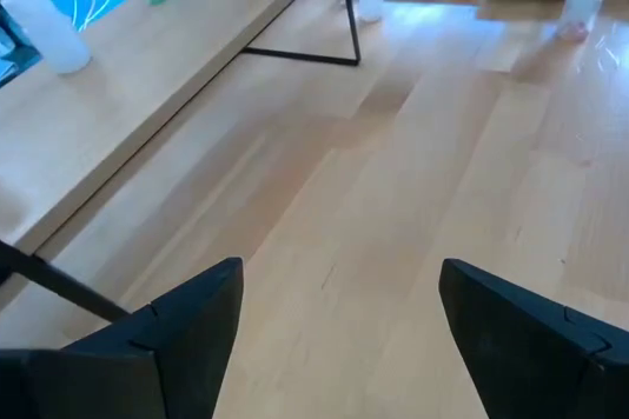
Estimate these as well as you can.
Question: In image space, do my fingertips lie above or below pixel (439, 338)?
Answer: above

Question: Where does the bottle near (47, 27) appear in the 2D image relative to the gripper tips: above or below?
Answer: above

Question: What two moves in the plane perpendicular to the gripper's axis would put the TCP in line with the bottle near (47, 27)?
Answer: 215 mm left and 93 mm up

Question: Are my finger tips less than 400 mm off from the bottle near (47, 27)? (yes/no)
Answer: yes

